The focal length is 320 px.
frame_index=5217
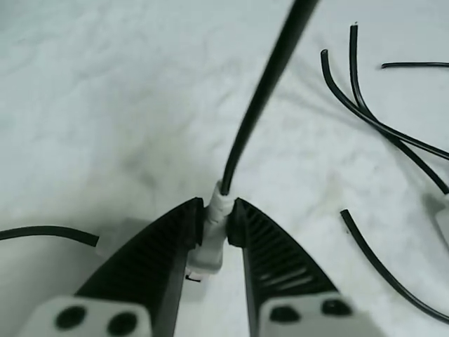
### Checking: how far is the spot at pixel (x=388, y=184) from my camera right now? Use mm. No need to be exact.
199 millimetres

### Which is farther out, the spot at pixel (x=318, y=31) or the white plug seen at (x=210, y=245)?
The spot at pixel (x=318, y=31)

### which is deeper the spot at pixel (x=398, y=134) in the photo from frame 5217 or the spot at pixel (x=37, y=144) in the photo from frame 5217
The spot at pixel (x=398, y=134) in the photo from frame 5217

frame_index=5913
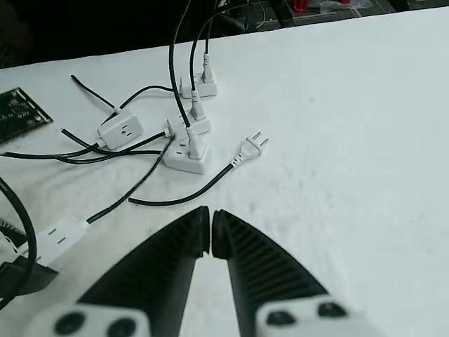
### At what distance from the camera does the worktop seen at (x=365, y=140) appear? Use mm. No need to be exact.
347 millimetres

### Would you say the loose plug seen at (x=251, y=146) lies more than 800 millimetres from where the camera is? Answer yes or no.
No

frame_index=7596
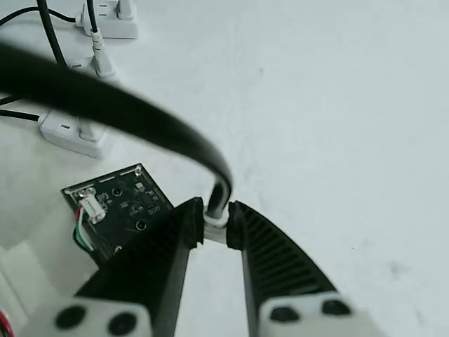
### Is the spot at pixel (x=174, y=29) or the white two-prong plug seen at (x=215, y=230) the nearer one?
The white two-prong plug seen at (x=215, y=230)

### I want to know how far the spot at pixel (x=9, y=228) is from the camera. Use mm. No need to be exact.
212 millimetres

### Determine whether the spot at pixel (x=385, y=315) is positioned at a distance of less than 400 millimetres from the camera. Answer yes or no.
Yes

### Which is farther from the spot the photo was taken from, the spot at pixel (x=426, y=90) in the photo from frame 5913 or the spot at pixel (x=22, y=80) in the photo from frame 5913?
The spot at pixel (x=22, y=80) in the photo from frame 5913

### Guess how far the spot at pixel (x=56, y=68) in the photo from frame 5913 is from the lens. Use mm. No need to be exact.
471 millimetres

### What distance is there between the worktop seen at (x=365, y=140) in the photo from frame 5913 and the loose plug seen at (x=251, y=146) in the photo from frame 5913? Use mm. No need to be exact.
124 millimetres

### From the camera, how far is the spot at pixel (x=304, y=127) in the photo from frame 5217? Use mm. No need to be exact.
206 millimetres

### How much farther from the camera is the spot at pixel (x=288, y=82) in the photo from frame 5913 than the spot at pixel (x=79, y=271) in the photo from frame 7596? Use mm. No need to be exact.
202 millimetres

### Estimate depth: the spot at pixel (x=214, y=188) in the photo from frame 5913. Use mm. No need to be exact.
330 millimetres

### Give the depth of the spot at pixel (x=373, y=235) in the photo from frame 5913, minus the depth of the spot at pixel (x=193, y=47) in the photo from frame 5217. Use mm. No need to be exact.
68 millimetres

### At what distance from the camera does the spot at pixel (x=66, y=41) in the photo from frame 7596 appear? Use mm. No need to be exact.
288 millimetres

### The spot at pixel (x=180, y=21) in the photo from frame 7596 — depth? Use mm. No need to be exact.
323 millimetres

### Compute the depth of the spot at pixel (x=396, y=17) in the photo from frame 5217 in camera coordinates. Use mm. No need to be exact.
270 millimetres

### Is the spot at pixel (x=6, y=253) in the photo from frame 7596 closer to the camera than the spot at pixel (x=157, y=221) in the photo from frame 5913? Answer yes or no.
Yes

